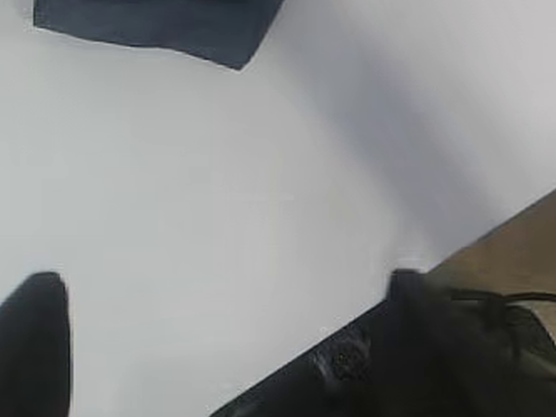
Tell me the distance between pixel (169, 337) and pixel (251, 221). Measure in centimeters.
roughly 7.5 centimeters
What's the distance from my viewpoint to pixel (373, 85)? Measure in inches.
roughly 18.9 inches
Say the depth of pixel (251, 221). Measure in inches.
roughly 17.8 inches
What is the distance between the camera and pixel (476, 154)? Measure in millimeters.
roughly 487 millimeters
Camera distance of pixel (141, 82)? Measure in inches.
roughly 17.9 inches
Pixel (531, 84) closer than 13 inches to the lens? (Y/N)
N
